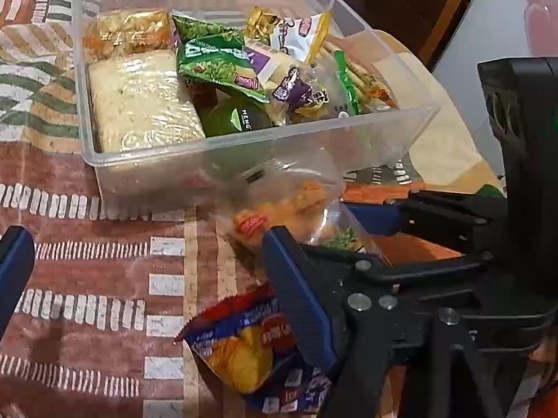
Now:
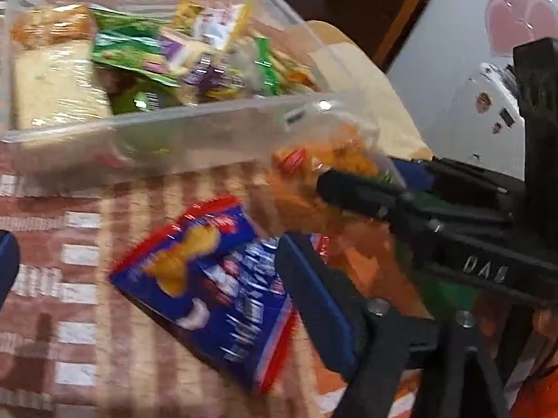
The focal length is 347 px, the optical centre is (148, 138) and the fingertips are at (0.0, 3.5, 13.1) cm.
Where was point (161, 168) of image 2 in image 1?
[247, 189]
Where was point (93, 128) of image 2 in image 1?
[191, 149]
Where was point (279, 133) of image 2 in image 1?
[361, 154]
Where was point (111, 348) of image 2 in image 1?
[201, 383]
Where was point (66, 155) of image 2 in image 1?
[156, 178]
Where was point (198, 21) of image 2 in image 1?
[275, 31]
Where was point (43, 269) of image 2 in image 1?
[126, 301]
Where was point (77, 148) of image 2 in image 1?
[169, 170]
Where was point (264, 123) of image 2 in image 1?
[349, 144]
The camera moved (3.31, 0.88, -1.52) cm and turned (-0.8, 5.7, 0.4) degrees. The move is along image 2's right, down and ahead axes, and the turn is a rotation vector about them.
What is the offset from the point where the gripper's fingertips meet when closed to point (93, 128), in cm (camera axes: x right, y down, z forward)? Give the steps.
Same point in image 1: (191, 149)
Lens distortion: small
Without the rotation = (191, 149) rotated by (0.8, -5.7, -0.4) degrees = (156, 144)
Parallax in x = 156 - 93 = 63 px
Pixels from centre = 156 - 148 = 8 px
Depth = (focal length * move right - pixels from centre * move ahead) / parallax = (347 * 3.31 - 8 * (-1.52)) / 63 = (1148.57 - (-12.16)) / 63 = 1160.73 / 63 = 18.4 cm
Right of the camera = (x - centre x) * depth / focal length = (93 - 148) * 18.4 / 347 = -2.9 cm
Down from the camera = (y - centre y) * depth / focal length = (128 - 138) * 18.4 / 347 = -0.5 cm
Offset = (right, down, depth) - fingertips = (-2.9, -0.5, 18.4) - (0.0, 3.5, 13.1) = (-2.9, -4.0, 5.3) cm
Would the fingertips close on that exact spot? no
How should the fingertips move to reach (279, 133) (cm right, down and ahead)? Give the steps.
Same point in image 1: (361, 154)
Lens distortion: too large to triangulate
Depth ≈ 24.4 cm
Right of the camera ≈ 9.6 cm
Down from the camera ≈ -0.4 cm
Offset = (right, down, depth) - fingertips = (9.6, -0.4, 24.4) - (0.0, 3.5, 13.1) = (9.6, -3.9, 11.3) cm
Would the fingertips close on that exact spot? no
